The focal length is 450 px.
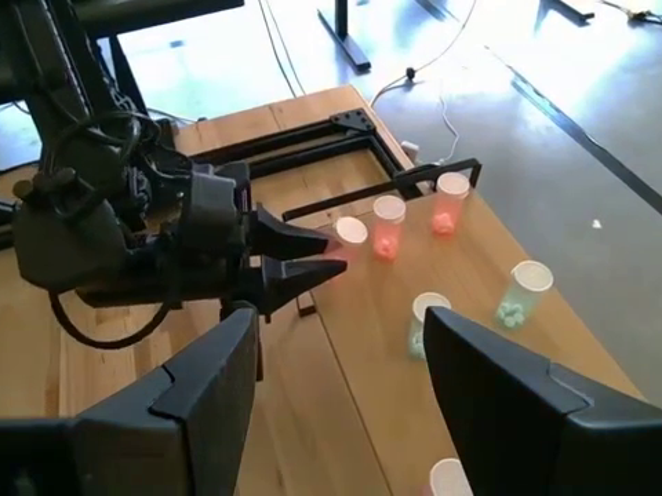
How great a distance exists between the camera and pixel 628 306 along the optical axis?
5.041ft

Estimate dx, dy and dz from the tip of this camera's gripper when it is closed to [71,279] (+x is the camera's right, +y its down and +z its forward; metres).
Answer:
(-0.161, 0.000, 0.151)

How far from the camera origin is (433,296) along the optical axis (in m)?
0.32

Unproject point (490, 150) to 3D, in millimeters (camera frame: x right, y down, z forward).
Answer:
(710, -436, 2043)

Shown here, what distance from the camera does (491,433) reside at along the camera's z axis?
7.8cm

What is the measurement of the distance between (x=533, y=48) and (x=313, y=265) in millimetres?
2735

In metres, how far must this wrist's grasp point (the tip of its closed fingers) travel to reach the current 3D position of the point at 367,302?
0.28

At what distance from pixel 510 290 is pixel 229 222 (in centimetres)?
21.6

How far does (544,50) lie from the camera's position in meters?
2.54

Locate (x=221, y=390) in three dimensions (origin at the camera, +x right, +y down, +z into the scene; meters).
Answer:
(-0.018, 0.023, 0.072)

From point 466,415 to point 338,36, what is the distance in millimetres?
2884

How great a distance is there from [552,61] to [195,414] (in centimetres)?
288.5

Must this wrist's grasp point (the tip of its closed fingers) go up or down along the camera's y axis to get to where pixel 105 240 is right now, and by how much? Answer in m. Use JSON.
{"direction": "up", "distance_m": 0.023}

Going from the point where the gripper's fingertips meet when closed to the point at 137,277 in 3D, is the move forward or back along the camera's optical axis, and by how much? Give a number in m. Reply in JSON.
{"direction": "forward", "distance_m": 0.181}

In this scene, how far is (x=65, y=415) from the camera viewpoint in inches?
18.72

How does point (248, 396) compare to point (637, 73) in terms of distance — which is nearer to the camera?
point (248, 396)

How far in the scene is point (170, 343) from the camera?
0.53m

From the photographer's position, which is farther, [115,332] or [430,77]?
[430,77]

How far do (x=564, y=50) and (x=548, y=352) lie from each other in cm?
272.3

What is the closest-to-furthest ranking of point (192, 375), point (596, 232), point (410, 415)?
point (192, 375) < point (410, 415) < point (596, 232)

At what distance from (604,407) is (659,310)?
180.3 cm

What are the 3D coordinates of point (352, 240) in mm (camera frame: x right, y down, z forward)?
(18, -6, 383)

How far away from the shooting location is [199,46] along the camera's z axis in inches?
106.61

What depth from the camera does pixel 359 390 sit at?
0.34 m

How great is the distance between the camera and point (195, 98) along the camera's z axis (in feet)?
7.75

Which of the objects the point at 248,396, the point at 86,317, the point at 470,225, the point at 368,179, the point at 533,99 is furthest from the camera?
the point at 533,99

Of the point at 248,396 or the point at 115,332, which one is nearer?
the point at 248,396
